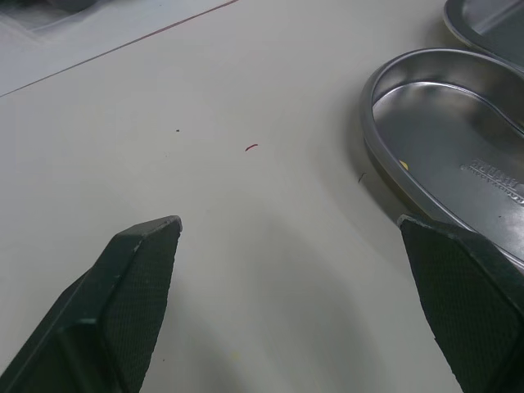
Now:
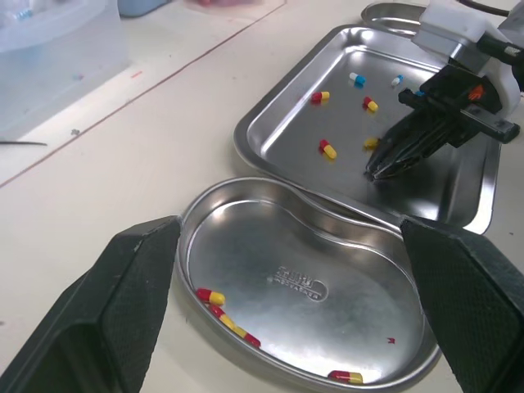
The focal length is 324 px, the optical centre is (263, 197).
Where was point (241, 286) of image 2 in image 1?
[428, 166]
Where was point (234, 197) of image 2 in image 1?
[429, 77]
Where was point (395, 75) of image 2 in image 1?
out of view
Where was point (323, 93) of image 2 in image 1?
out of view
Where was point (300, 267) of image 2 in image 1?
[502, 166]
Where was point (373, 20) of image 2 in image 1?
out of view
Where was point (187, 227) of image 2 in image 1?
[379, 85]
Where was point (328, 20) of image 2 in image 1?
out of view
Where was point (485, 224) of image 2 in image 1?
out of view
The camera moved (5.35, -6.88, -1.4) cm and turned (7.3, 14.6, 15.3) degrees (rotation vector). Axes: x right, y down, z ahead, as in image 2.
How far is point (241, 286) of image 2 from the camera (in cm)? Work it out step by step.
In image 1: (428, 166)
Lens distortion: small
Corrected for the turn = (428, 166) rotated by (-7.3, -14.6, -15.3) degrees = (327, 180)
Parallax in y = 180 − 286 = -106 px
Pixels from centre = 180 − 197 = -17 px
Depth = (focal length × move down − pixels from centre × move ahead) ÷ parallax = (324 × (-6.88) − (-17) × (-1.4)) ÷ (-106) = (-2229.12 − 23.8) ÷ (-106) = -2252.92 ÷ (-106) = 21.3 cm
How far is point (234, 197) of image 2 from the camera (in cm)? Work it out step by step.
In image 1: (429, 77)
Lens distortion: small
Corrected for the turn = (429, 77) rotated by (-7.3, -14.6, -15.3) degrees = (304, 105)
Parallax in y = 105 − 197 = -92 px
Pixels from centre = 105 − 197 = -92 px
Depth = (focal length × move down − pixels from centre × move ahead) ÷ parallax = (324 × (-6.88) − (-92) × (-1.4)) ÷ (-92) = (-2229.12 − 128.8) ÷ (-92) = -2357.92 ÷ (-92) = 25.6 cm
